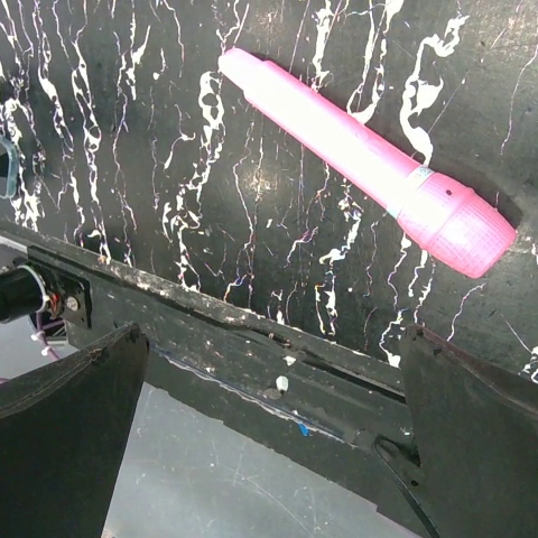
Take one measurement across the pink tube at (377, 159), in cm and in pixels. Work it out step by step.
Physical span ~ 20.5 cm
Endpoints: (257, 58), (495, 259)
Apparent span = sqrt((495 - 257)**2 + (259 - 58)**2) = 312 px
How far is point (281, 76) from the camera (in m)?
0.297
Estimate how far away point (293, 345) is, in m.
0.406
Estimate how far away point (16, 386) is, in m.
0.090
